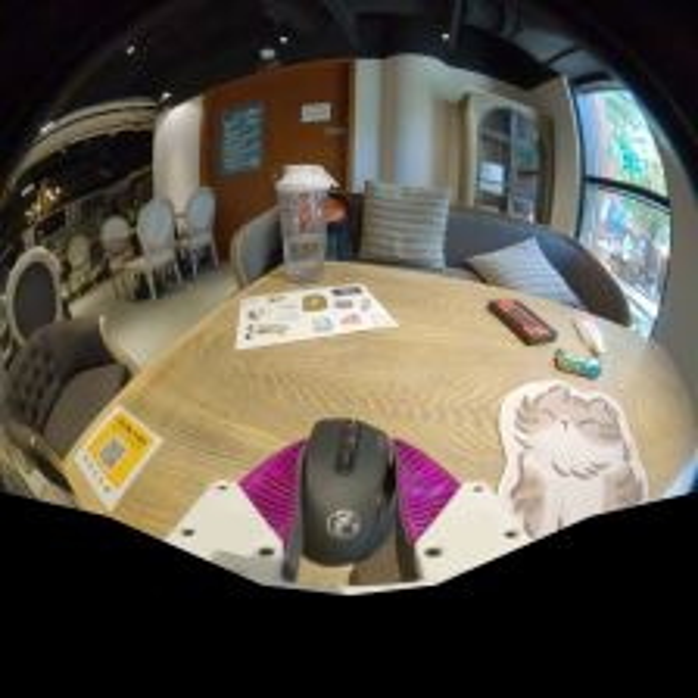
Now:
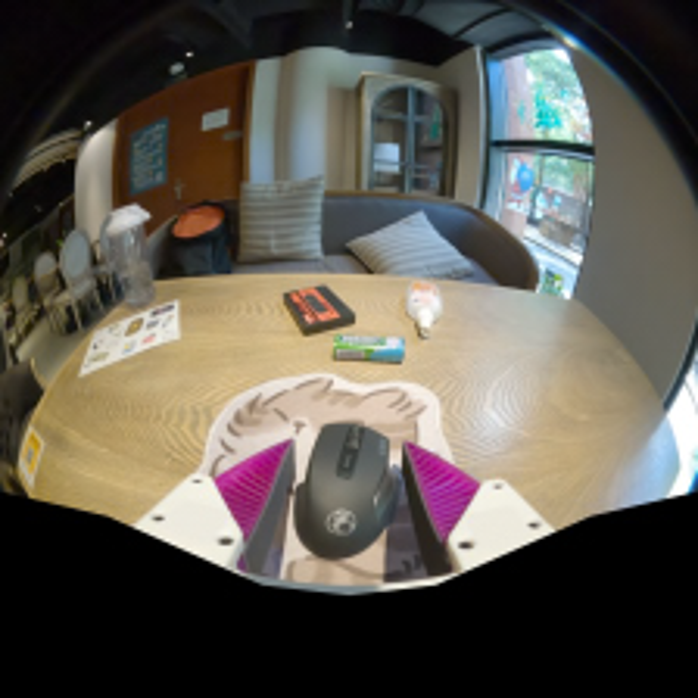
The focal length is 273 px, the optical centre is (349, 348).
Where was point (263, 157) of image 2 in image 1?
[367, 158]
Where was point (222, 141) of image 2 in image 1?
[324, 136]
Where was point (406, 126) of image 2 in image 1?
[510, 148]
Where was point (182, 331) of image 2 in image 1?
[396, 319]
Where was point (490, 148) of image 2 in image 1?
[585, 182]
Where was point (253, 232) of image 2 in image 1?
[379, 231]
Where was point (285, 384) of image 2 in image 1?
[539, 388]
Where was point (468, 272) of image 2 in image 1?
[574, 305]
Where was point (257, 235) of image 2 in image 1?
[382, 234]
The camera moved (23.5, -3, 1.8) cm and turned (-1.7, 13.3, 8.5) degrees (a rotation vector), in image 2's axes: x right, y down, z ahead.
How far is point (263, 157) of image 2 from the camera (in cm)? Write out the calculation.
In image 1: (367, 158)
Lens distortion: too large to triangulate
Estimated depth ~ 203.7 cm
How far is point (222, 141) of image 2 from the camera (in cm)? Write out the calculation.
In image 1: (324, 136)
Lens distortion: too large to triangulate
Estimated depth ~ 189.5 cm
